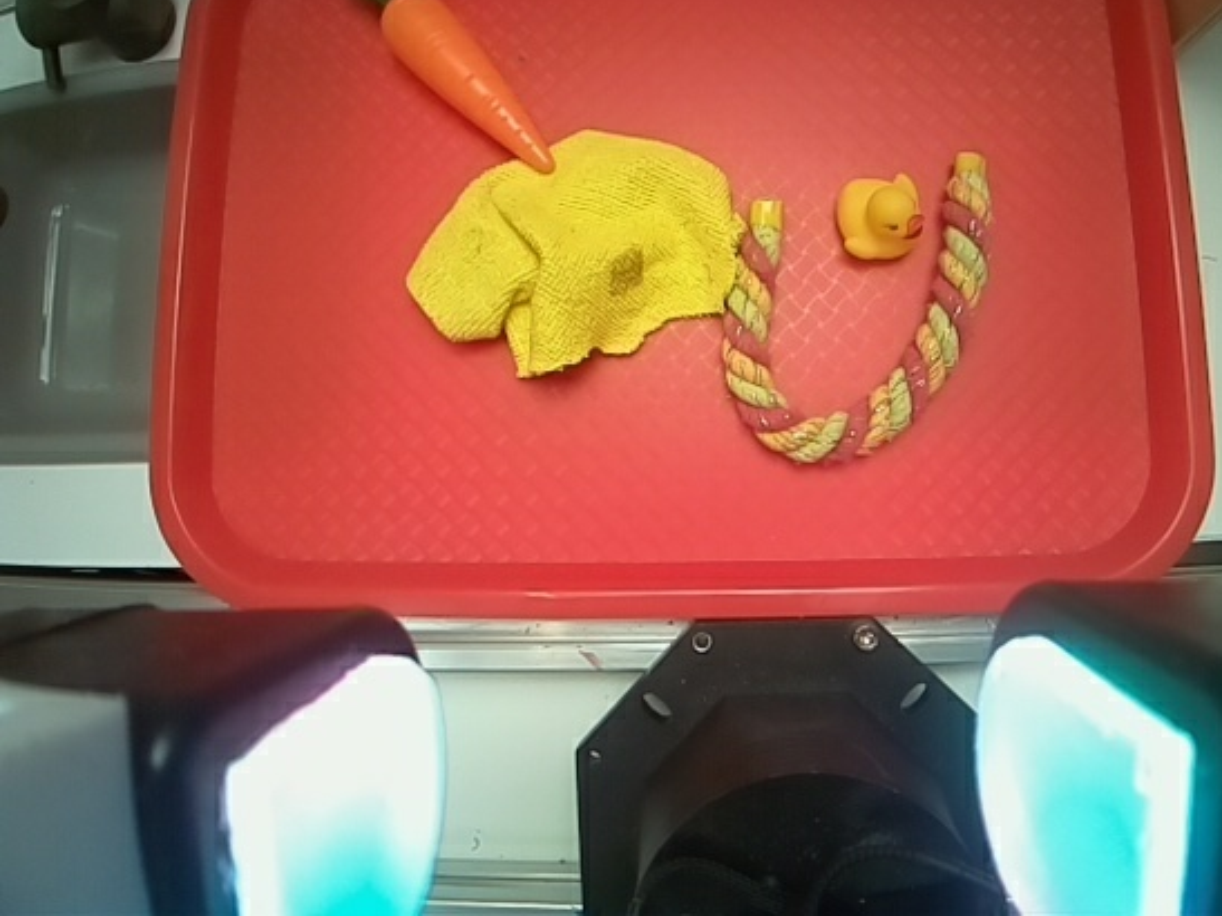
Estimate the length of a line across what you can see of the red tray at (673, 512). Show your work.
Actual size ≈ 40.4 cm
Opposite edges: (164, 250), (1191, 240)
Size in the image = sqrt((1191 - 164)^2 + (250 - 240)^2) = 1027 px
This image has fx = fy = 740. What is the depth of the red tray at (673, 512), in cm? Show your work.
Depth = focal length * actual size / size in the image = 740 * 40.4 / 1027 = 29.1 cm
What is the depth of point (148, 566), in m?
0.30
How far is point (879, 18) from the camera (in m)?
0.29
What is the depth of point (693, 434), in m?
0.28
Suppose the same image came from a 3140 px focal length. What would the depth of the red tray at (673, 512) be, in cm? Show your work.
Depth = focal length * actual size / size in the image = 3140 * 40.4 / 1027 = 123.5 cm
